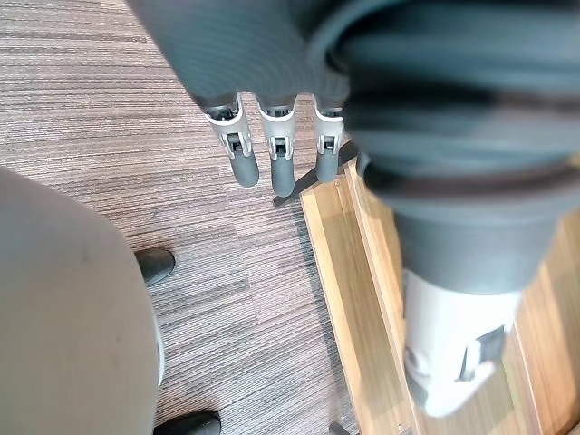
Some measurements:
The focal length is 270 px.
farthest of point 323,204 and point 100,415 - point 323,204
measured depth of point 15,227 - 4.3 inches
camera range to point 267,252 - 23.3 inches
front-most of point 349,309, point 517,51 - point 517,51
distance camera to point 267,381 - 22.1 inches
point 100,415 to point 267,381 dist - 20.1 inches
